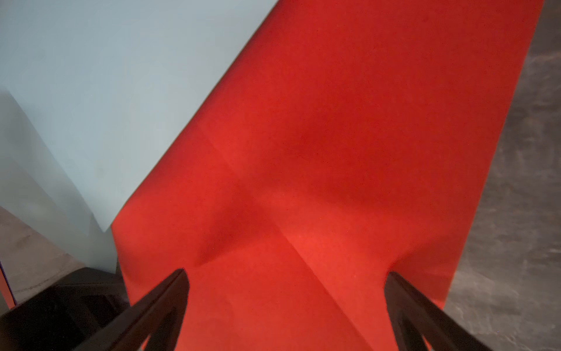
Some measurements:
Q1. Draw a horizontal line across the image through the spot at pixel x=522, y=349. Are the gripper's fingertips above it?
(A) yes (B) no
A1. (A) yes

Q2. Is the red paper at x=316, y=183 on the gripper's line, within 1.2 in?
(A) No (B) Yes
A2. (A) No

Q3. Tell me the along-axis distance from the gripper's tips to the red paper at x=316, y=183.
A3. 0.009 m

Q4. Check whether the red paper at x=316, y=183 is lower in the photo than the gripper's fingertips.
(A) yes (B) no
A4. (B) no

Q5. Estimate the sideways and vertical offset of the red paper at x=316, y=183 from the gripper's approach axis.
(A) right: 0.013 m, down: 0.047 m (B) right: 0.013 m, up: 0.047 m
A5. (B) right: 0.013 m, up: 0.047 m

